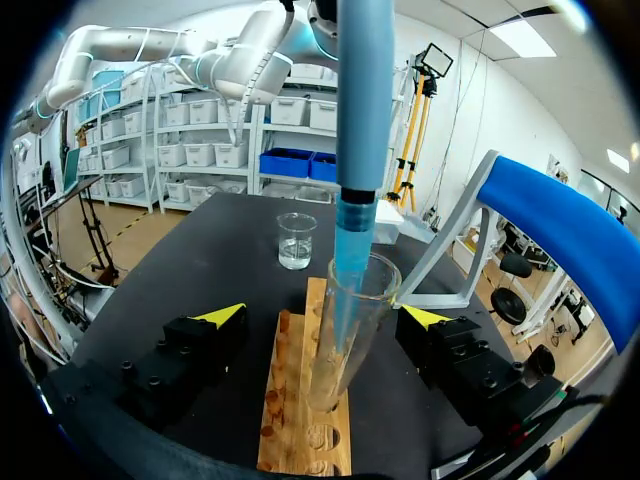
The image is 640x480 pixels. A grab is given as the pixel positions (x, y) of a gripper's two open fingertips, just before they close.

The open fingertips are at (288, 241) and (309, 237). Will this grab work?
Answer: No

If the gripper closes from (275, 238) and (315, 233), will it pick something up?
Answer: Yes

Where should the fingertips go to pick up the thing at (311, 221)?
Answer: [[269, 234], [320, 238]]

